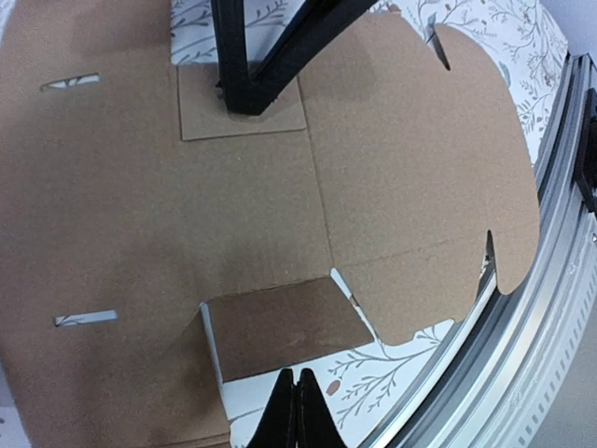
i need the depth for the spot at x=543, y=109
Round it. about 22 centimeters
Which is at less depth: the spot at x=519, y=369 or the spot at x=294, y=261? the spot at x=294, y=261
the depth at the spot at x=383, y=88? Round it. about 16 centimeters
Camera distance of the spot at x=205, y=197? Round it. about 13 centimeters
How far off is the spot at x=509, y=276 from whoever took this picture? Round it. about 18 centimeters
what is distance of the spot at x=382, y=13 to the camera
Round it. about 17 centimeters
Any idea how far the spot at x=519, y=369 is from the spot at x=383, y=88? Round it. about 21 centimeters
